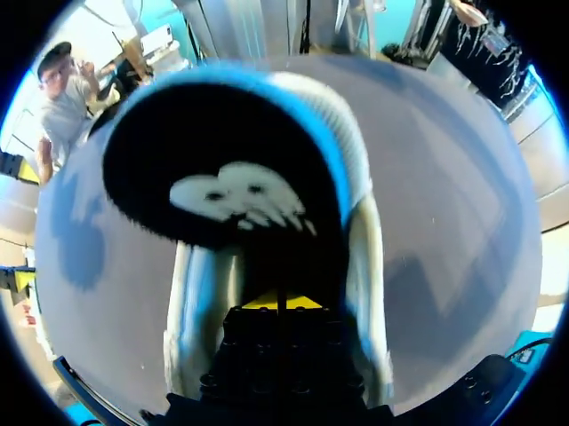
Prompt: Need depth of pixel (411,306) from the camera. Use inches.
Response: 4.9

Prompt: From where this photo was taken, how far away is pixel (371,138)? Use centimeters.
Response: 16.4

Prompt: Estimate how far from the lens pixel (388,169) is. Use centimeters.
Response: 15.5

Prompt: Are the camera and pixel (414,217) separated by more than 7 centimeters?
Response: Yep.

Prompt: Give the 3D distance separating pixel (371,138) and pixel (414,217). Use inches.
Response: 3.5

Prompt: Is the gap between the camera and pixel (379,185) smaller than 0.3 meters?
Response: Yep.

